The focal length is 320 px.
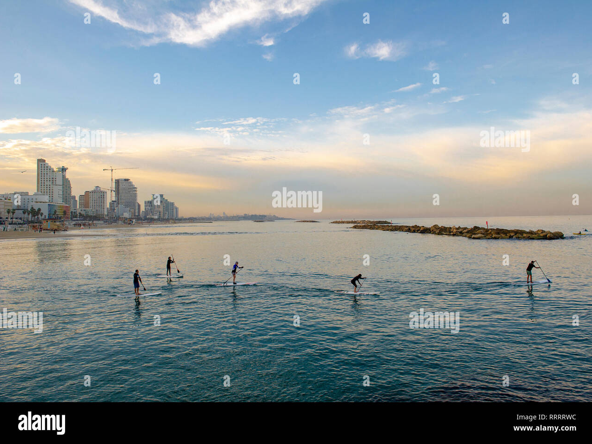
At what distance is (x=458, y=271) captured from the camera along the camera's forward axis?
4372cm

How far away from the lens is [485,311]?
993 inches

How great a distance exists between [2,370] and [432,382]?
20.2 metres

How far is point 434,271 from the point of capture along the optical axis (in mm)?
44292

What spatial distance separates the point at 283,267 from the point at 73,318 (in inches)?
1191

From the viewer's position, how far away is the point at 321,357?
1711 cm

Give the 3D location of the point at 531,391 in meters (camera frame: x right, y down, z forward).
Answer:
(9.87, 7.09, 13.40)

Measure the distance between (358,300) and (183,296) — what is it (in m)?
17.0

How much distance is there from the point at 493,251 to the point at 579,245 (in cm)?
2834

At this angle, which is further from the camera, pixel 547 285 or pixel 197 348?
pixel 547 285

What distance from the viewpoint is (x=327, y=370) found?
609 inches

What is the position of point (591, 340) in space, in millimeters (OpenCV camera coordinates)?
(17501, 7030, 18939)

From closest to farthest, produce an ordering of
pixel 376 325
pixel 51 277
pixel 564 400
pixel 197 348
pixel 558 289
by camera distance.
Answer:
1. pixel 564 400
2. pixel 197 348
3. pixel 376 325
4. pixel 558 289
5. pixel 51 277

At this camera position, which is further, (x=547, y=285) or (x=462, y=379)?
(x=547, y=285)

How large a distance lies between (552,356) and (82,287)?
41214mm

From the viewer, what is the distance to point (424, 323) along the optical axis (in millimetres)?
22333

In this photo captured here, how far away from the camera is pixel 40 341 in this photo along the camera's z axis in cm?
1926

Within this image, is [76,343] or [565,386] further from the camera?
[76,343]

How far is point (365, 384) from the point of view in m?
14.1

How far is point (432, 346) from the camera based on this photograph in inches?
732

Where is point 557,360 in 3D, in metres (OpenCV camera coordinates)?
(13.33, 7.08, 16.33)
